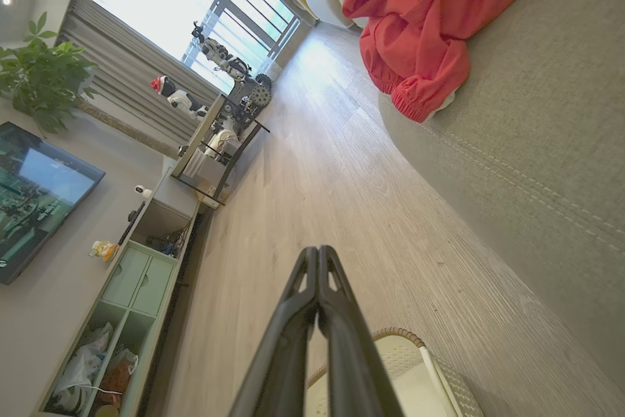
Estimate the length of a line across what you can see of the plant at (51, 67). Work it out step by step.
Actual span ~ 79.5 cm
Endpoints: (13, 107), (73, 45)
Span in the image = sqrt((73 - 13)**2 + (107 - 45)**2) = 86 px
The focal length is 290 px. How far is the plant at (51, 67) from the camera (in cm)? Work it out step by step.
Distance = focal length * actual span / span in the image = 290 * 79.5 / 86 = 268.1 cm
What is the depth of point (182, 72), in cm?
322.7
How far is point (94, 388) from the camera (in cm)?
125.4
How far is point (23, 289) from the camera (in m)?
1.593
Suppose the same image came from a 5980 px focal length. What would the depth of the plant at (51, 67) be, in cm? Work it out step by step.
Distance = focal length * actual span / span in the image = 5980 * 79.5 / 86 = 5528.0 cm
